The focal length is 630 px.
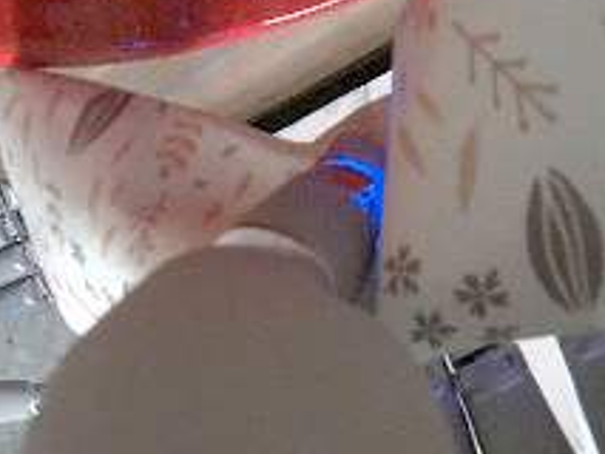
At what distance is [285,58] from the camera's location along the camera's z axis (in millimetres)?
543

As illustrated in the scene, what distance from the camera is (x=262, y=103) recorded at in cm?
72.1

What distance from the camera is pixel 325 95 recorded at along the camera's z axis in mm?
690

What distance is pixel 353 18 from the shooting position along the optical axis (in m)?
0.490
